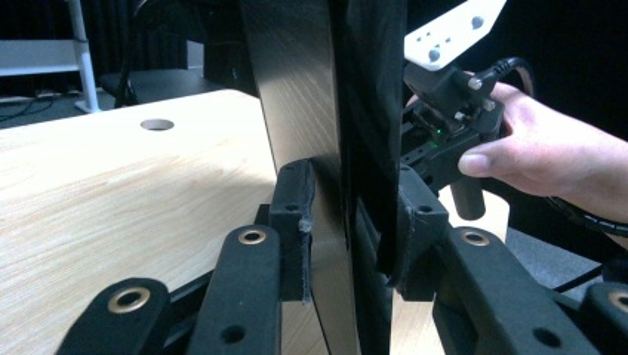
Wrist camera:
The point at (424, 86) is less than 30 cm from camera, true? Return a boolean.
True
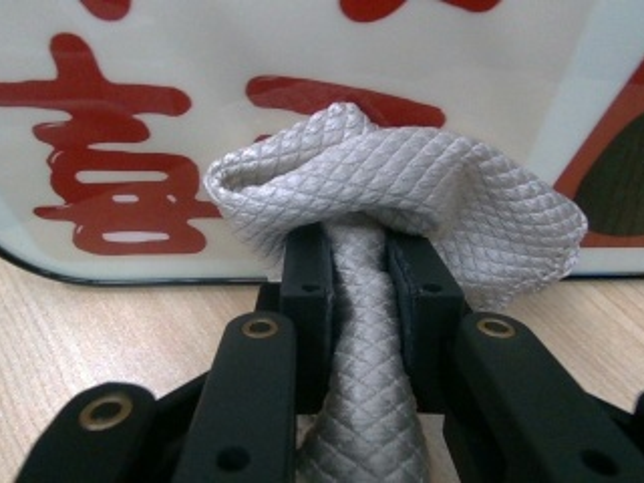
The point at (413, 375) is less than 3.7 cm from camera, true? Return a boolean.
False
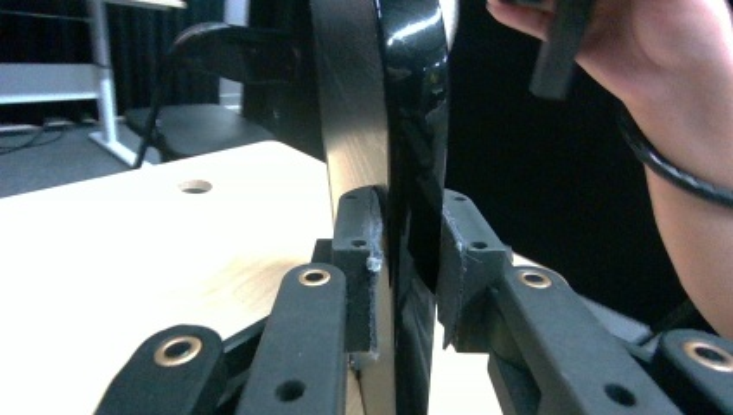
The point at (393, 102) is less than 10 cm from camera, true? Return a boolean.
True
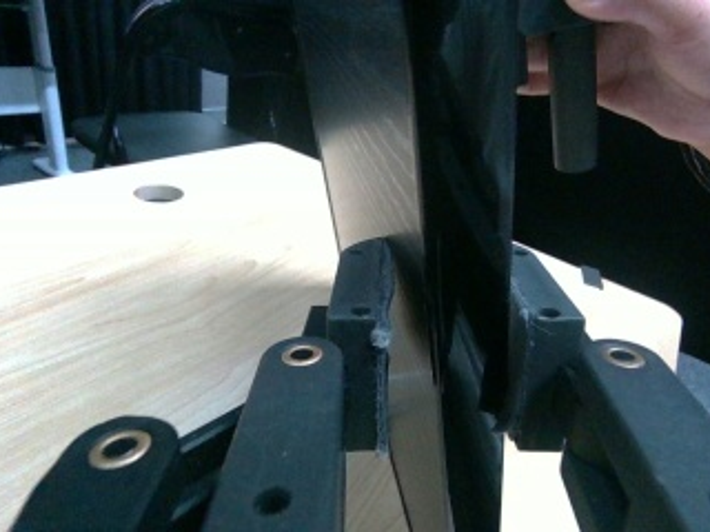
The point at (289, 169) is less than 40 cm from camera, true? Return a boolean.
False
